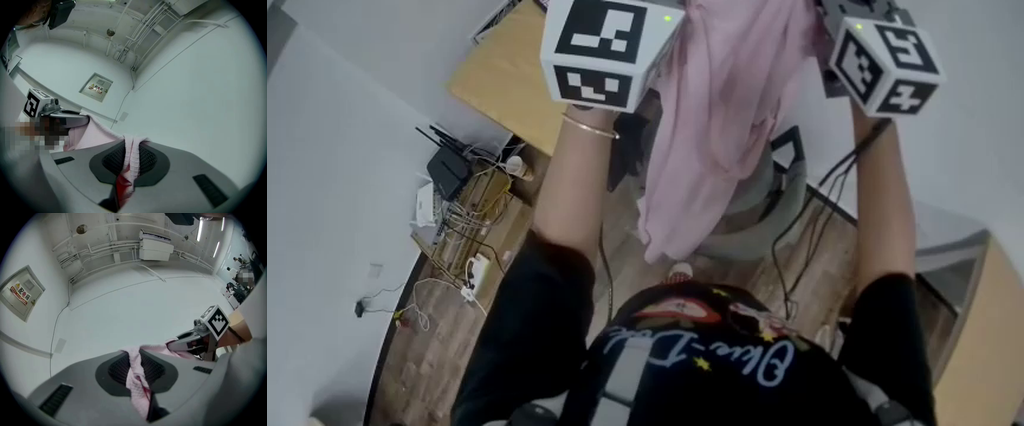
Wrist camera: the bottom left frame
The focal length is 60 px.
**I need to know which is nearer the camera, the spot at pixel [121, 327] or the spot at pixel [154, 304].**
the spot at pixel [121, 327]

**Distance of the spot at pixel [156, 263] from camera < 90 centimetres? (yes/no)**
no

**Estimate the camera's range to the spot at pixel [183, 296]. Roughly is fine. Write numbers in words.**
seventy-six centimetres

**Range to the spot at pixel [148, 263]? Roughly is fine. Write numbers in words.**
one hundred forty-seven centimetres

